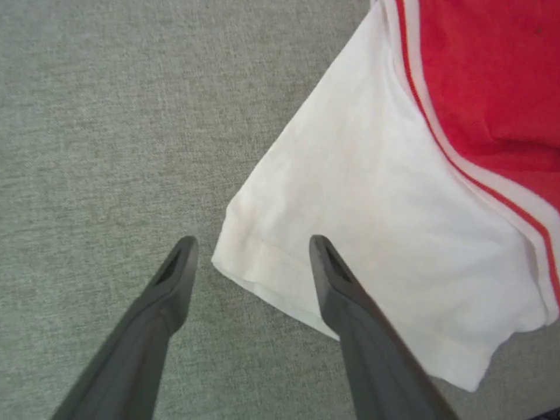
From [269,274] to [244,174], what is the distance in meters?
0.044

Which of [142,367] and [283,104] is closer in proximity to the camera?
[142,367]

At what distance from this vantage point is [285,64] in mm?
140

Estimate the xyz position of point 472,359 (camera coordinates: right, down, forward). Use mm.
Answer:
(77, 60, 118)

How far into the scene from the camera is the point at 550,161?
0.383ft

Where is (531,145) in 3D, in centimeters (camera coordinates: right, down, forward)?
(10.1, -2.6, 11.7)

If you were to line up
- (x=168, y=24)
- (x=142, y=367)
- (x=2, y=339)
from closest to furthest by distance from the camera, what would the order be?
1. (x=142, y=367)
2. (x=2, y=339)
3. (x=168, y=24)

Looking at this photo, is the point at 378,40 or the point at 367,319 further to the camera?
the point at 378,40

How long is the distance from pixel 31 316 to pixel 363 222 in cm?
13.7

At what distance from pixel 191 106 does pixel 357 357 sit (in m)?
0.117

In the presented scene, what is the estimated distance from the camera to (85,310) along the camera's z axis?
0.109m

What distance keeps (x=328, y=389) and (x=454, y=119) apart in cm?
12.3

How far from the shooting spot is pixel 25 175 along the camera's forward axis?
4.46 inches

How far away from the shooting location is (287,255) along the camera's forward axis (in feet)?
0.380

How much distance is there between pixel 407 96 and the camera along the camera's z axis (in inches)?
4.77

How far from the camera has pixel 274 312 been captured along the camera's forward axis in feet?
0.398

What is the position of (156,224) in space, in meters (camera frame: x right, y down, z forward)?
(-0.051, 0.006, 0.118)

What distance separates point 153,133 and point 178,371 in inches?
3.90

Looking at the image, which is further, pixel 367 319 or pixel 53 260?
pixel 53 260

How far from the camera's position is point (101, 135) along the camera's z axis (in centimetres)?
12.1

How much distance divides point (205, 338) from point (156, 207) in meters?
0.057

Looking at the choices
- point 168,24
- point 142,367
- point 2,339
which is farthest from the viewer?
point 168,24

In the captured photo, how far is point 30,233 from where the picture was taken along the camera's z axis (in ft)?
0.360
